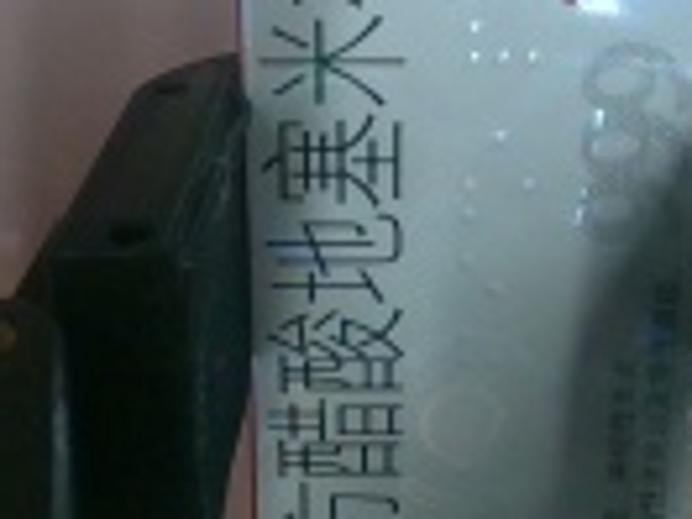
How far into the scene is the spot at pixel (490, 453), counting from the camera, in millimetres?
Looking through the camera, the spot at pixel (490, 453) is about 101 mm away.
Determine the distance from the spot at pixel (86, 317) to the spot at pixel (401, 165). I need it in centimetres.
The straight-line distance between the spot at pixel (86, 317) and the spot at pixel (401, 165) is 3.0 cm.
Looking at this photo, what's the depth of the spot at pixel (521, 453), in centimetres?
Looking through the camera, the spot at pixel (521, 453) is about 10.1 cm away.
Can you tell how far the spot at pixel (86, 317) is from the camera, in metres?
The spot at pixel (86, 317) sits 0.076 m from the camera.
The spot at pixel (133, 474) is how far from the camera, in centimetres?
The spot at pixel (133, 474) lies at roughly 8.0 cm from the camera.
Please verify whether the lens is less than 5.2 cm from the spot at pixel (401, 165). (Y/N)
N
